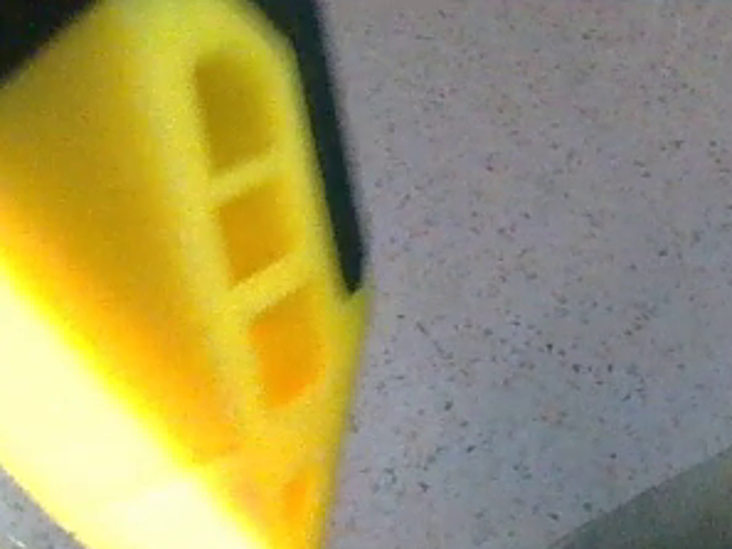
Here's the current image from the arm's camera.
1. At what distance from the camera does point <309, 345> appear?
3.8 in
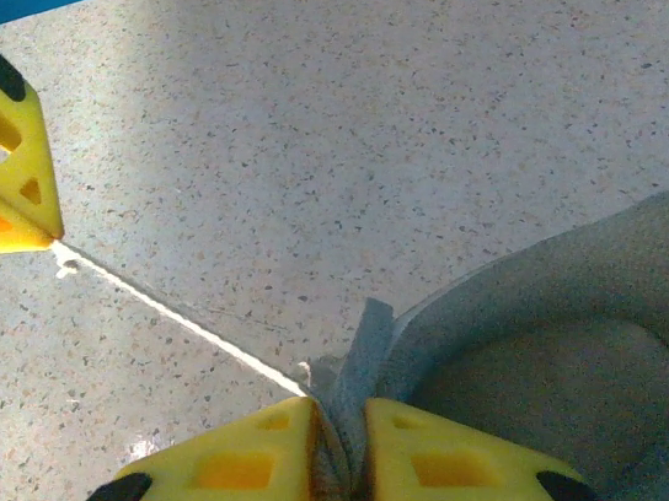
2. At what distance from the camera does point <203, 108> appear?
11.8 in
